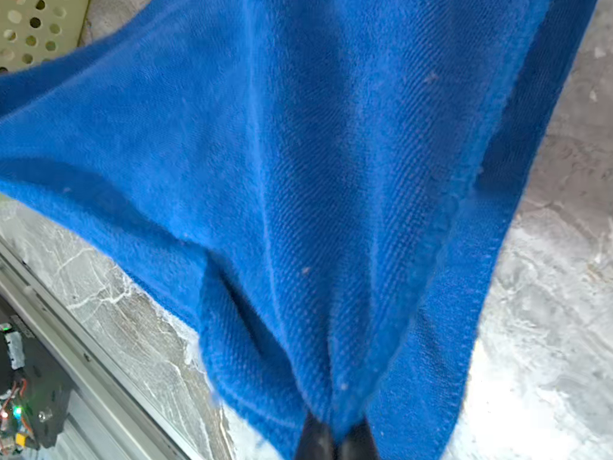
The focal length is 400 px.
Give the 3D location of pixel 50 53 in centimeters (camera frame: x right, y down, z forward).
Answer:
(-22.5, -14.7, 35.7)

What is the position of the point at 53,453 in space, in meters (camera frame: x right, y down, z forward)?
(-0.237, 0.195, 0.418)

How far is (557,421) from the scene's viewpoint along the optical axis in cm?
17.5

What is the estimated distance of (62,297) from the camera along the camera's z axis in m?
0.405

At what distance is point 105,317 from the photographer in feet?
1.201

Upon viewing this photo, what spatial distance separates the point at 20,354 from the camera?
43.2cm

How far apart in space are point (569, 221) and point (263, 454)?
0.730 ft

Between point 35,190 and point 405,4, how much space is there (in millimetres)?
185

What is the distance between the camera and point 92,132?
0.197 m

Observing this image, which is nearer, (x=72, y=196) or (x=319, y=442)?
(x=319, y=442)

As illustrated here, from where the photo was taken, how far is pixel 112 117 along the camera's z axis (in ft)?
0.642

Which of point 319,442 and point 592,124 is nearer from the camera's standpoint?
point 319,442

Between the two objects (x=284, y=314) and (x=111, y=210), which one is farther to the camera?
(x=111, y=210)

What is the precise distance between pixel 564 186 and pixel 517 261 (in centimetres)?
3.7

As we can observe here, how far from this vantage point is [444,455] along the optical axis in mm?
204

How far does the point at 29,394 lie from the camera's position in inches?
16.81

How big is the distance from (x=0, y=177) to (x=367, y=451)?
0.215 metres

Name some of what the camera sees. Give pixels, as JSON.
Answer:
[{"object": "cloth", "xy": [313, 86]}]
